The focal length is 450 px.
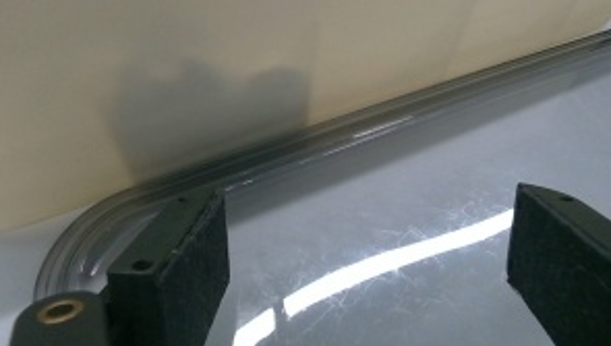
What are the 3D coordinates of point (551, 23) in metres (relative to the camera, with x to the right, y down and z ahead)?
(0.097, -0.059, 0.174)

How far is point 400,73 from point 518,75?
61 millimetres

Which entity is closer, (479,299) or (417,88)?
(479,299)

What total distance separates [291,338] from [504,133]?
0.106 m

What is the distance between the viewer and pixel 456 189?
0.477 feet

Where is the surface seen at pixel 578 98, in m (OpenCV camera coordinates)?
(0.109, -0.030, 0.175)

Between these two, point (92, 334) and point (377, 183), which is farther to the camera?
point (377, 183)

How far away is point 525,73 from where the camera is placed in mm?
181

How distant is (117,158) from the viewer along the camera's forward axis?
4.85 inches

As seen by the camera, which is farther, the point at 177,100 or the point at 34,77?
the point at 177,100

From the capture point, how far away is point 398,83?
157 mm

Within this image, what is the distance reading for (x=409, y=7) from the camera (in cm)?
13.0

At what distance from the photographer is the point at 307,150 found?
0.494 ft

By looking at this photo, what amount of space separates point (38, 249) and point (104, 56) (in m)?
0.062

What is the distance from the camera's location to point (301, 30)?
4.63 inches

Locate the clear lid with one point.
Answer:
[464, 210]

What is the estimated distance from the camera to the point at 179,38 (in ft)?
0.338

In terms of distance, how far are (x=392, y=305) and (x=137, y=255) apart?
75 millimetres
